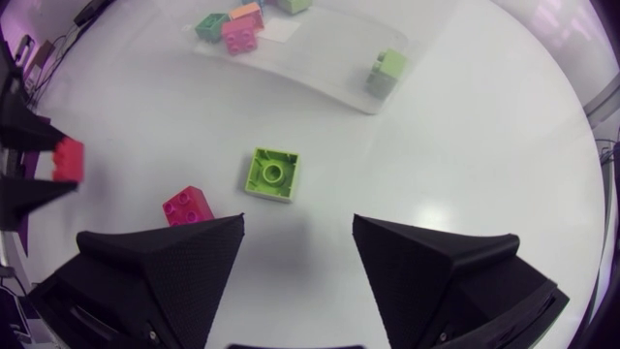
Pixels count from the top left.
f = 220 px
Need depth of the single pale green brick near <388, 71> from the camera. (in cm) It's roughly 15.3 cm from the lens.
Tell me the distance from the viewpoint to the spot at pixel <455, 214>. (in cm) Estimated at 14.8 cm.
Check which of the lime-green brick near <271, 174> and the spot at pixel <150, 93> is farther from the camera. the spot at pixel <150, 93>
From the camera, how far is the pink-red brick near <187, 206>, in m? I'd estimate 0.145 m.
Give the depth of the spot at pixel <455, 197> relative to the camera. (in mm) Around 152 mm.
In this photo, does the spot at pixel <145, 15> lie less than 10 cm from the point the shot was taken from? No.
